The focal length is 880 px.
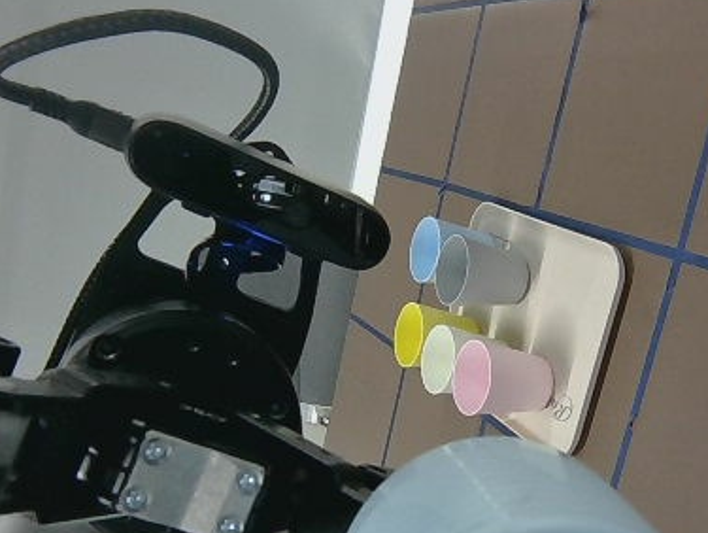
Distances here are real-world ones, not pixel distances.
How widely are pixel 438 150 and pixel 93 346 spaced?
1004mm

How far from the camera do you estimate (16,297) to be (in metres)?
1.61

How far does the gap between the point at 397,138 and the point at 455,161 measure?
0.21 m

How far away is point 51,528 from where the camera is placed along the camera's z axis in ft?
1.11

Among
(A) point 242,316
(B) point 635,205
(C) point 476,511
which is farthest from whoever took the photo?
(B) point 635,205

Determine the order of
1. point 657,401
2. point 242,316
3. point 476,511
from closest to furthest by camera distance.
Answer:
point 476,511, point 242,316, point 657,401

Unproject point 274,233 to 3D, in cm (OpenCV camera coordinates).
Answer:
(-2.5, -1.0, 28.2)

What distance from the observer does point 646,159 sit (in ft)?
2.62

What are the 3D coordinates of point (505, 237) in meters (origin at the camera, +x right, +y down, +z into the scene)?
(0.173, -0.034, 1.004)

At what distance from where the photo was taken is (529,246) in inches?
37.43

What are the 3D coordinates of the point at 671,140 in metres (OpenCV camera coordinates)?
(0.281, -0.112, 0.772)

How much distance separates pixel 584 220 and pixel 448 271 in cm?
16.8

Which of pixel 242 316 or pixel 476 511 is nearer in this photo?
pixel 476 511

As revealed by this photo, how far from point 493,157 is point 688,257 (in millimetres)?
376

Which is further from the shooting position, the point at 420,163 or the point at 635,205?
the point at 420,163

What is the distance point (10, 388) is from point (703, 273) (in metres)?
0.63

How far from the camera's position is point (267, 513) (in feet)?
0.72

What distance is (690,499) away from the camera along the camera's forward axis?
0.68 m

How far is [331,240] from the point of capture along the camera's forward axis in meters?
0.29

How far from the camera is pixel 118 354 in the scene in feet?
0.78

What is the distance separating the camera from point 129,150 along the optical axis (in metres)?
0.27

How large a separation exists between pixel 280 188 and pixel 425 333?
28.97 inches
